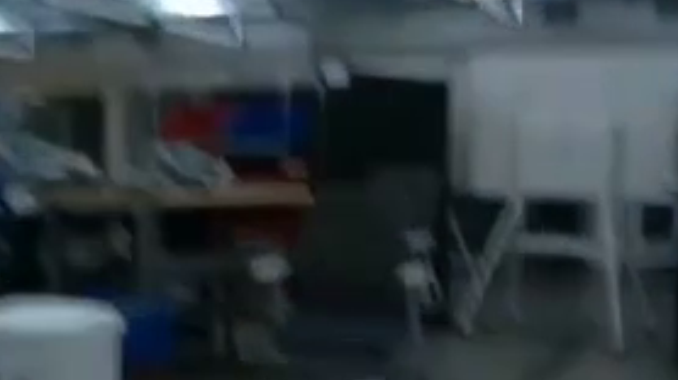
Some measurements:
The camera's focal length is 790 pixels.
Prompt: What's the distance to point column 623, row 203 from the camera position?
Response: About 4.780 m

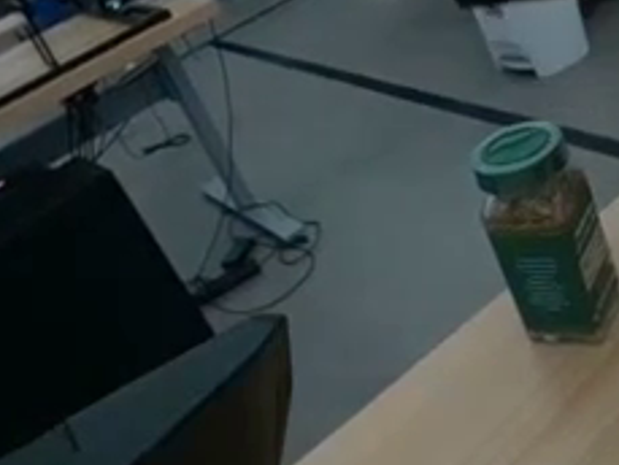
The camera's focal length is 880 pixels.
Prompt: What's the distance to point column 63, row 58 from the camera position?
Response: About 2.368 m

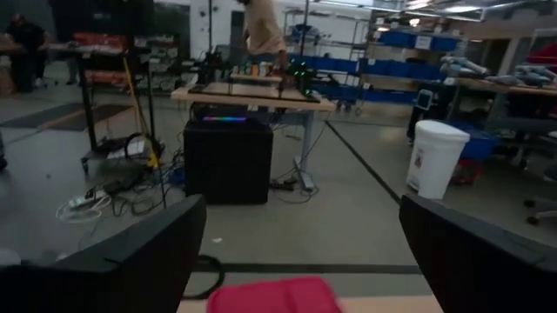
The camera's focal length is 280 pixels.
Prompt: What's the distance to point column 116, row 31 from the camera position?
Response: About 1.974 m

